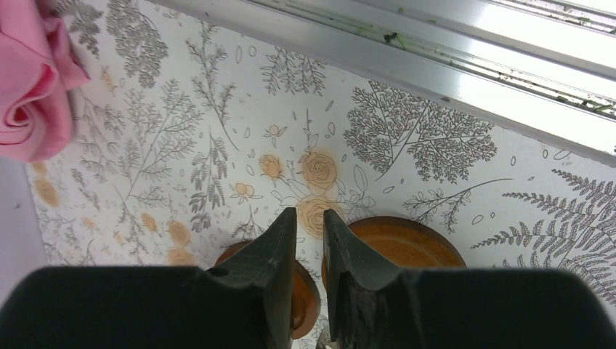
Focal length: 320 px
Find the distance between the brown disc near <304, 298> and the camera. I need it in cm. A rough figure will do. Just the number. -> 27
